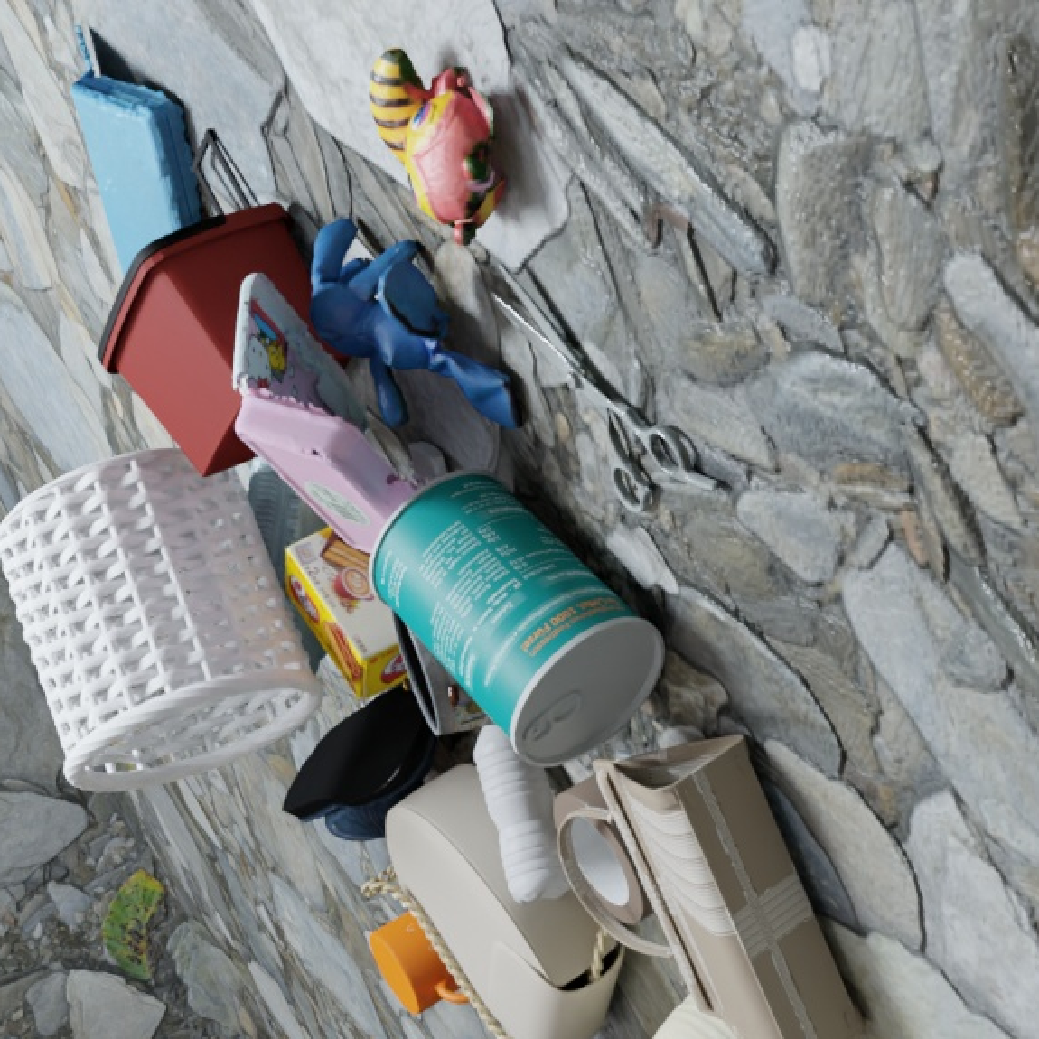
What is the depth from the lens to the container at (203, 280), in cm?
108.3
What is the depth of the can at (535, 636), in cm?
92.0
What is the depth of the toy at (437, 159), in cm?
80.1
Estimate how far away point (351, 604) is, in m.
1.117
